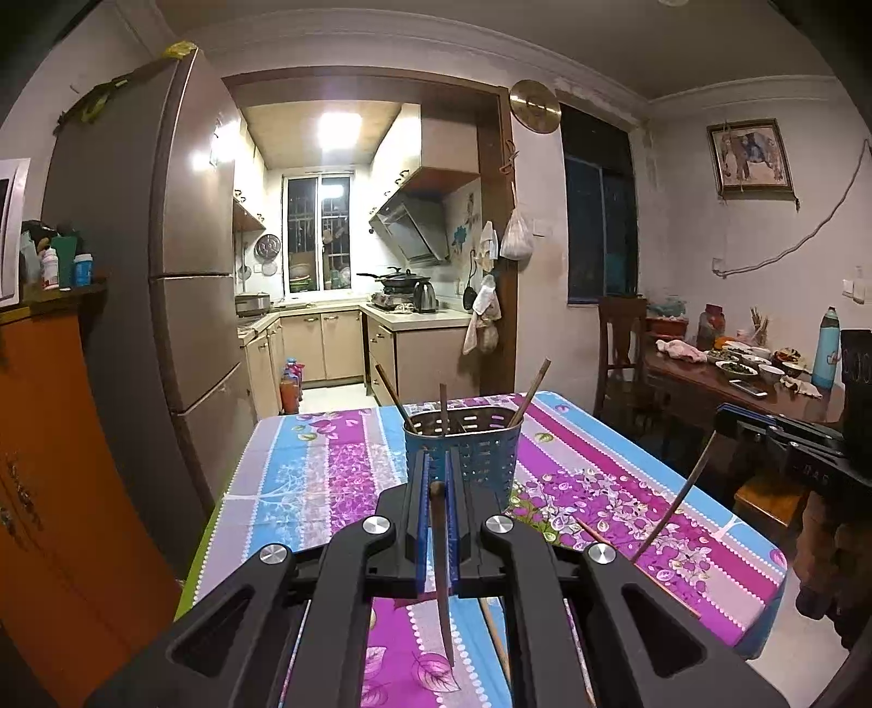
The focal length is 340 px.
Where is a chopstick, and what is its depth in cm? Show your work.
Pixel: (537, 382)
Endpoints: (512, 426), (549, 360)
Size in the image = √((549 − 512)² + (426 − 360)²) = 76 px
True size ≈ 9.9 cm
Distance = focal length × true size / size in the image = 340 × 9.9 / 76 = 44.3 cm
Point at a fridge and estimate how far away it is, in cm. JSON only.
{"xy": [183, 352], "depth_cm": 69.8}
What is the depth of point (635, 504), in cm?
42.1
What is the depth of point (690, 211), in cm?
161.1
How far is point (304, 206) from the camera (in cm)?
311.7
